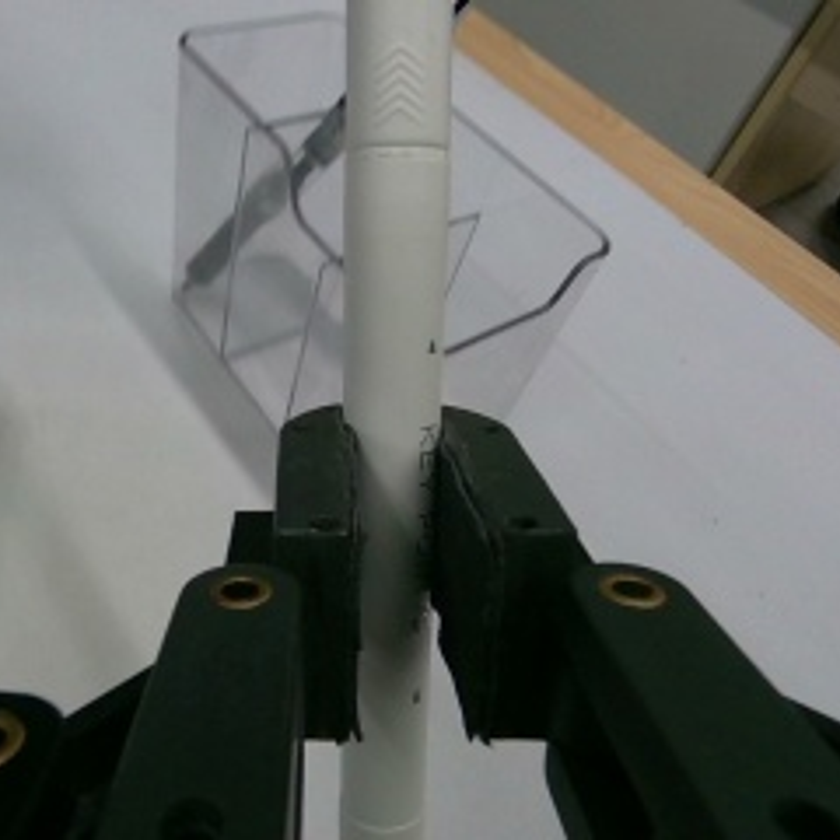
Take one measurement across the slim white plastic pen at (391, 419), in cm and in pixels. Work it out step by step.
True size: about 1.2 cm
Opposite edges: (346, 419), (440, 420)
Apparent size = sqrt((440 - 346)^2 + (420 - 419)^2) = 94 px
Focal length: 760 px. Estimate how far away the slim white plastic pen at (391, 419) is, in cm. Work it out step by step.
Depth = focal length * true size / apparent size = 760 * 1.2 / 94 = 9.7 cm
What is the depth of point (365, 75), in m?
0.09
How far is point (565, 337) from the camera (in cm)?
32.5
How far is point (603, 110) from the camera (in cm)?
50.9
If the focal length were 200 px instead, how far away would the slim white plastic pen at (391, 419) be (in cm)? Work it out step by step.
Depth = focal length * true size / apparent size = 200 * 1.2 / 94 = 2.6 cm
